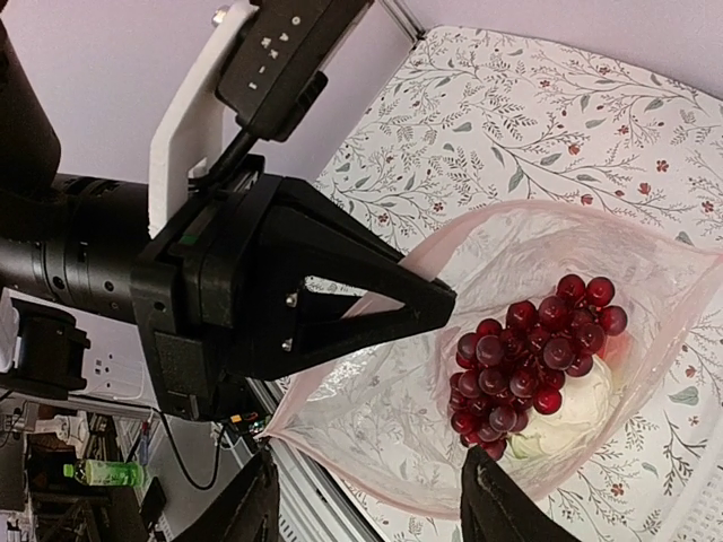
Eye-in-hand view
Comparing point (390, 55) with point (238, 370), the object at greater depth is point (390, 55).
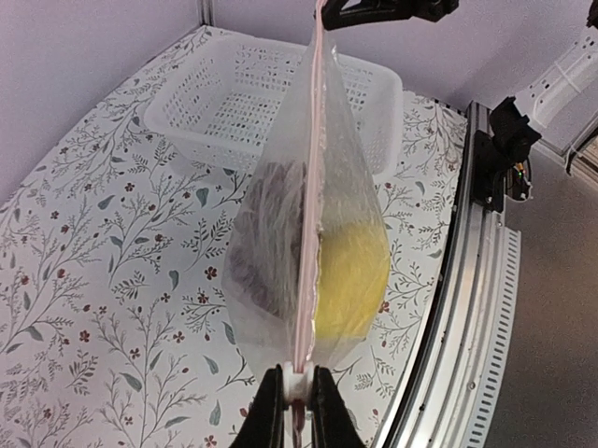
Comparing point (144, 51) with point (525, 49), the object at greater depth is point (144, 51).
